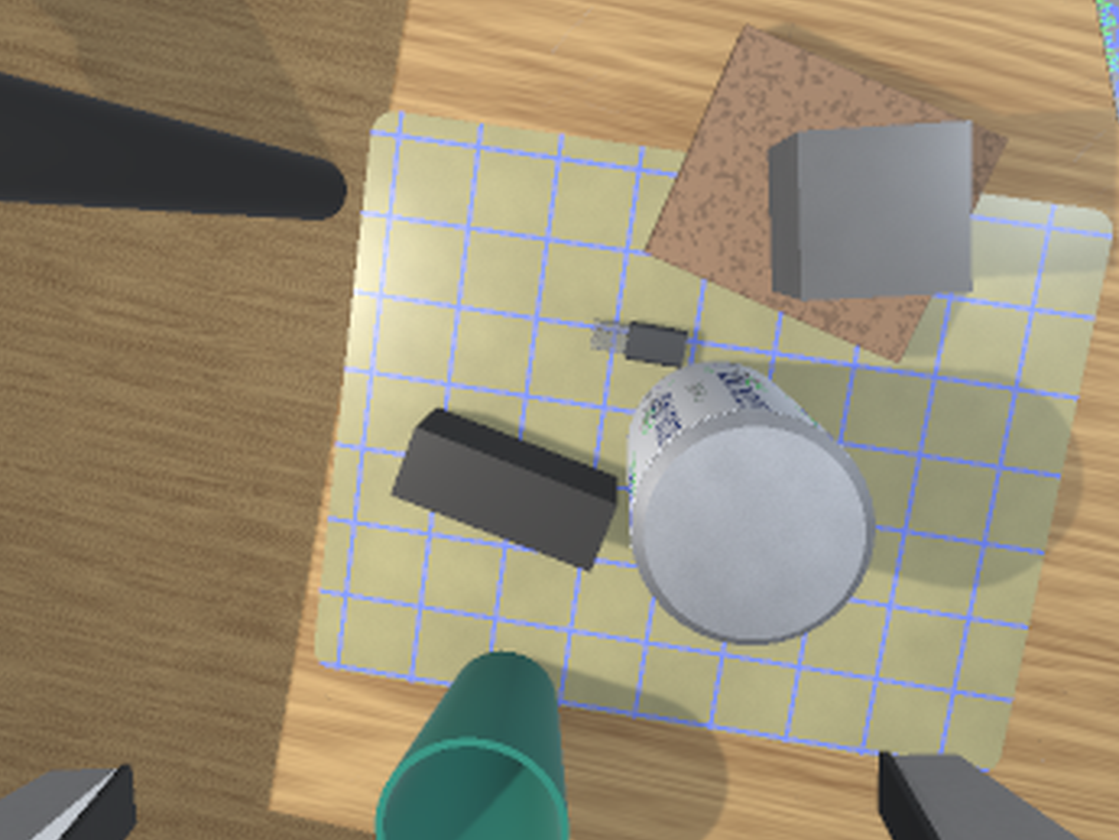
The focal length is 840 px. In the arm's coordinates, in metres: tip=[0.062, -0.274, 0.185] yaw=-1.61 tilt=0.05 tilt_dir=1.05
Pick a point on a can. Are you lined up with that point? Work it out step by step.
Can: at (744, 507)
Spot straight below the gripper: (589, 384)
Gap right in the image: about 0.050 m
Gap up in the image: about -0.018 m
Image right, in the arm's axes = (cos(yaw), sin(yaw)) = (cos(-1.61), sin(-1.61)) = (-0.039, -0.999)
Image up, in the arm's axes = (-sin(yaw), cos(yaw)) = (0.999, -0.039)
Move = gap right * image right + gap up * image up = 0.050 * (-0.039, -0.999) + (-0.018) * (0.999, -0.039) = (-0.020, -0.049) m
Target = tip + move = (0.062, -0.274) + (-0.020, -0.049) = (0.042, -0.323) m
Length of the move = sqrt((-0.020)^2 + (-0.049)^2) = 0.053 m
Lined up (within 0.02 m)? 0.053 >= 0.02, so no
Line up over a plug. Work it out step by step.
Plug: at (640, 342)
Spot straight below the gripper: (589, 384)
Gap right in the image: about 0.022 m
Gap up in the image: about 0.020 m
Image right, in the arm's axes = (cos(yaw), sin(yaw)) = (cos(-1.61), sin(-1.61)) = (-0.039, -0.999)
Image up, in the arm's axes = (-sin(yaw), cos(yaw)) = (0.999, -0.039)
Move = gap right * image right + gap up * image up = 0.022 * (-0.039, -0.999) + 0.020 * (0.999, -0.039) = (0.019, -0.023) m
Target = tip + move = (0.062, -0.274) + (0.019, -0.023) = (0.081, -0.297) m
Length of the move = sqrt(0.019^2 + (-0.023)^2) = 0.030 m
Lined up before the move (within 0.02 m)? 0.030 >= 0.02, so no
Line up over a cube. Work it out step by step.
Cube: at (874, 212)
Spot straight below the gripper: (589, 384)
Gap right in the image: about 0.095 m
Gap up in the image: about 0.069 m
Image right, in the arm's axes = (cos(yaw), sin(yaw)) = (cos(-1.61), sin(-1.61)) = (-0.039, -0.999)
Image up, in the arm's axes = (-sin(yaw), cos(yaw)) = (0.999, -0.039)
Move = gap right * image right + gap up * image up = 0.095 * (-0.039, -0.999) + 0.069 * (0.999, -0.039) = (0.065, -0.098) m
Target = tip + move = (0.062, -0.274) + (0.065, -0.098) = (0.127, -0.372) m
Length of the move = sqrt(0.065^2 + (-0.098)^2) = 0.118 m
Lined up before the move (within 0.02 m)? 0.118 >= 0.02, so no
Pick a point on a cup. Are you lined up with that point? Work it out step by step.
Cup: at (475, 799)
Spot straight below the gripper: (589, 384)
Gap right in the image: about -0.049 m
Gap up in the image: about -0.168 m
Image right, in the arm's axes = (cos(yaw), sin(yaw)) = (cos(-1.61), sin(-1.61)) = (-0.039, -0.999)
Image up, in the arm's axes = (-sin(yaw), cos(yaw)) = (0.999, -0.039)
Move = gap right * image right + gap up * image up = -0.049 * (-0.039, -0.999) + (-0.168) * (0.999, -0.039) = (-0.166, 0.056) m
Target = tip + move = (0.062, -0.274) + (-0.166, 0.056) = (-0.104, -0.218) m
Length of the move = sqrt((-0.166)^2 + 0.056^2) = 0.175 m
Lined up (within 0.02 m)? 0.175 >= 0.02, so no
